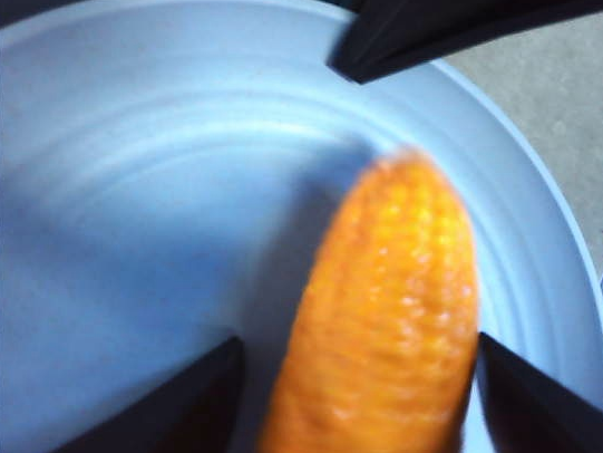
the blurred corn offset from gripper (L/R): Right: 0.003 meters
wrist-cam fingertip alignment to the plate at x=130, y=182: Left: 0.058 meters / up: 0.037 meters
the blurred corn z distance from camera: 0.107 meters
